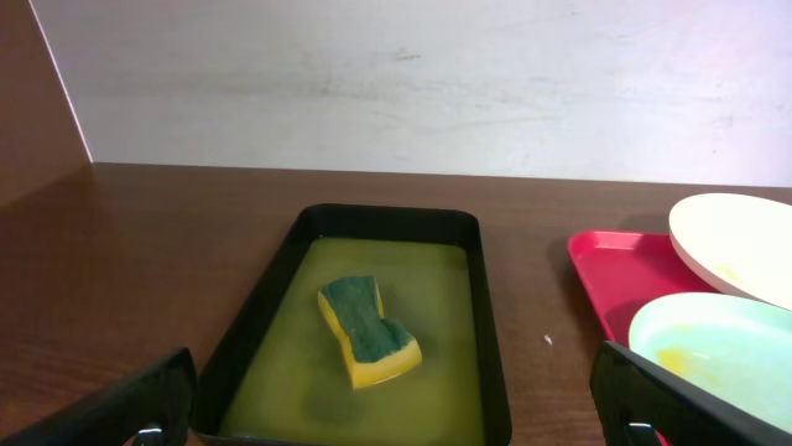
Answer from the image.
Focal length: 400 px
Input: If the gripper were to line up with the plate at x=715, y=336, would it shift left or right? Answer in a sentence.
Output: With respect to the fingers, the plate at x=715, y=336 is located on the right.
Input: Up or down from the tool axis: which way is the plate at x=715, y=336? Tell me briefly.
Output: The gripper should go down.
